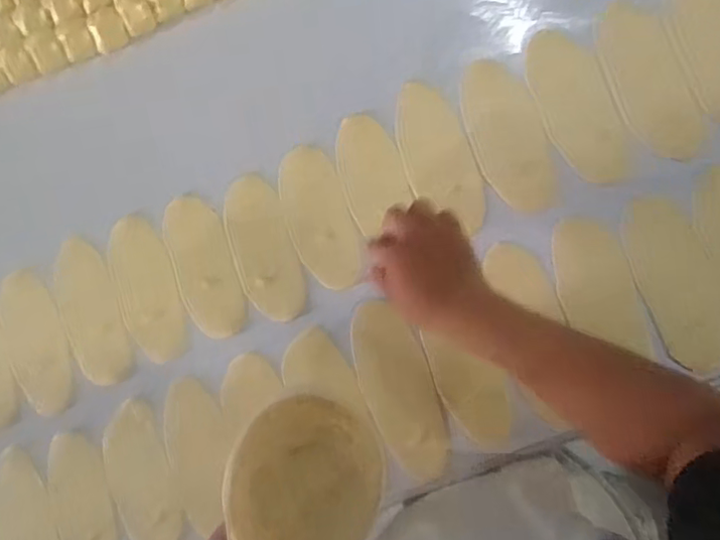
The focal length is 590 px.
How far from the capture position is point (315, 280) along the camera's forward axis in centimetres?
69.4

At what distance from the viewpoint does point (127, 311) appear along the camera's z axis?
0.729m

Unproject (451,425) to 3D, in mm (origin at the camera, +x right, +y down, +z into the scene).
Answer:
(101, 172, 655)

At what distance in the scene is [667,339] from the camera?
647 mm

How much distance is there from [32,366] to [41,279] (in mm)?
110

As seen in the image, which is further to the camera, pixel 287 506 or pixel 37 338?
pixel 37 338

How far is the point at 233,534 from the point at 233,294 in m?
0.279

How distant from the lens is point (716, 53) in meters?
0.681

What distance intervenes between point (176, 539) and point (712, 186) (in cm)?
71.5

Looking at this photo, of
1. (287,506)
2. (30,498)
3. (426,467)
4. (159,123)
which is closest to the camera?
(287,506)

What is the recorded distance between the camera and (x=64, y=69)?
2.500 ft

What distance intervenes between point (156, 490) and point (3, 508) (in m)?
0.205

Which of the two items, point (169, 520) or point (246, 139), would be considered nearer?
point (169, 520)

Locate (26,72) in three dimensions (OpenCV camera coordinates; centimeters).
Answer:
(-42.7, -25.4, 75.9)

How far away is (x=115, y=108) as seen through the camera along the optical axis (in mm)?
793

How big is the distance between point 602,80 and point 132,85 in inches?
23.15

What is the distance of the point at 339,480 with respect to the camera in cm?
55.7

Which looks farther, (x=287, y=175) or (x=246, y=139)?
(x=246, y=139)

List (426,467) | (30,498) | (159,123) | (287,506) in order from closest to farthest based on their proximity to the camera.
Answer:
(287,506) < (426,467) < (30,498) < (159,123)

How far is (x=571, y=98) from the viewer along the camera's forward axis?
664 mm

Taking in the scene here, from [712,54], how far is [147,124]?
2.335ft

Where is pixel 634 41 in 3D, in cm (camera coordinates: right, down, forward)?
(29.5, -24.4, 63.5)

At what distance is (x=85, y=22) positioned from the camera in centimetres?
74.0
